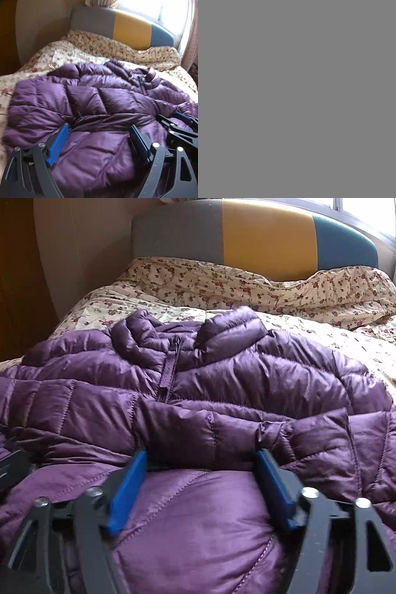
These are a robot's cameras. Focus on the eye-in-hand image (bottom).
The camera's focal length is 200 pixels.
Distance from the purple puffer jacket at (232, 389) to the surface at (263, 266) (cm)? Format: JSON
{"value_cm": 70.0}
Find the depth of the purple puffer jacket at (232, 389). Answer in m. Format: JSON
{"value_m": 0.158}
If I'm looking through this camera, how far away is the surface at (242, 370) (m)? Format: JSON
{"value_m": 0.163}
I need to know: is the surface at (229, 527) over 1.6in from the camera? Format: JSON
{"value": true}
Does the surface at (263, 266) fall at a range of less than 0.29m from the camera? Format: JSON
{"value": false}
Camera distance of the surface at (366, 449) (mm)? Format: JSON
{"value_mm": 94}
